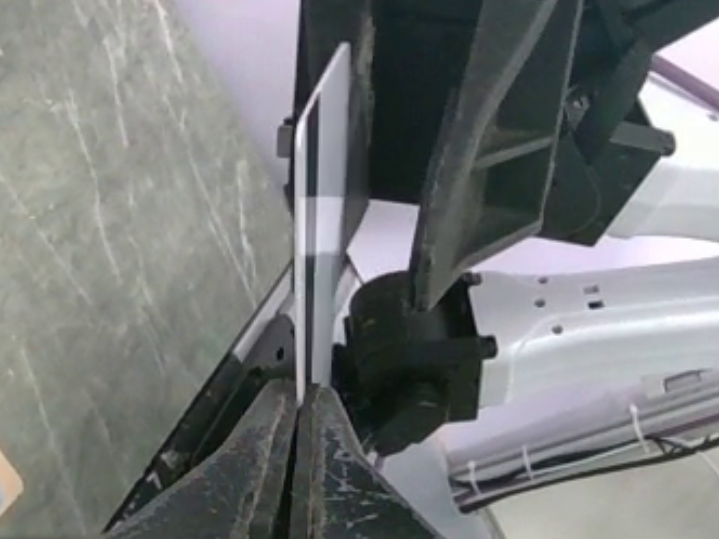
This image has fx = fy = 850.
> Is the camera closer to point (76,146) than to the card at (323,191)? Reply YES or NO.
NO
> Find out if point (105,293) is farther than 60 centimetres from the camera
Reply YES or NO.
NO
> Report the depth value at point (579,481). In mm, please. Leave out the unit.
847
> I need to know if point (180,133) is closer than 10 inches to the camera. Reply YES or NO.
NO
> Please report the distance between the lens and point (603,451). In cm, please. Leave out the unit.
78.0
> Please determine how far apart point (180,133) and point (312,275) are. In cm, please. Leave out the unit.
44.8
